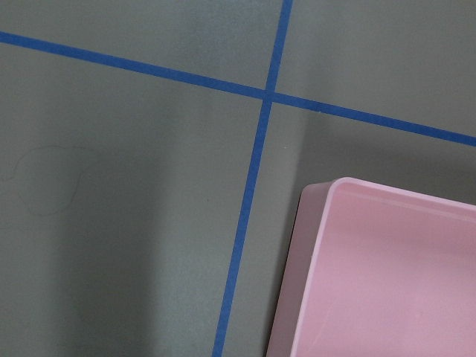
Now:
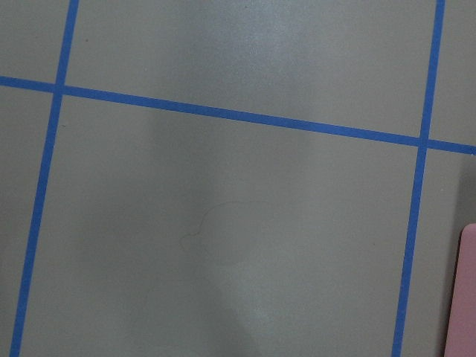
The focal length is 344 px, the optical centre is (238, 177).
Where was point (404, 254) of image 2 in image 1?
[240, 212]
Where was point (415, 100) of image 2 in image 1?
[263, 50]
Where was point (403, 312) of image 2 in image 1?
[235, 272]
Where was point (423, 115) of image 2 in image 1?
[271, 66]
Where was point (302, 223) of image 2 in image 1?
[131, 173]
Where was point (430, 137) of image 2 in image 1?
[276, 91]
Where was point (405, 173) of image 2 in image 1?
[247, 127]
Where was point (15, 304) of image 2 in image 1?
out of view
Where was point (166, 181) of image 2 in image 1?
out of view
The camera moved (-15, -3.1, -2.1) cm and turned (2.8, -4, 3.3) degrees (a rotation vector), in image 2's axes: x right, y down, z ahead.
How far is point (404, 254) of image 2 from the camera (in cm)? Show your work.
In image 1: (240, 212)
Lens distortion: small
Corrected for the turn = (240, 212) rotated by (-2.8, 4, -3.3) degrees = (267, 228)
Disparity in x = 267 − 404 = -137 px
Pixels from centre = 267 − 238 = 29 px
Depth = (focal length × move right − pixels from centre × move ahead) / disparity = (344 × (-15) − 29 × (-2.1)) / (-137) = (-5160 − (-60.9)) / (-137) = -5099.1 / (-137) = 37.2 cm
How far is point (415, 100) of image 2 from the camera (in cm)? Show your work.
In image 1: (263, 50)
Lens distortion: small
Corrected for the turn = (263, 50) rotated by (-2.8, 4, -3.3) degrees = (280, 66)
Disparity in x = 280 − 415 = -135 px
Pixels from centre = 280 − 238 = 42 px
Depth = (focal length × move right − pixels from centre × move ahead) / disparity = (344 × (-15) − 42 × (-2.1)) / (-135) = (-5160 − (-88.2)) / (-135) = -5071.8 / (-135) = 37.6 cm
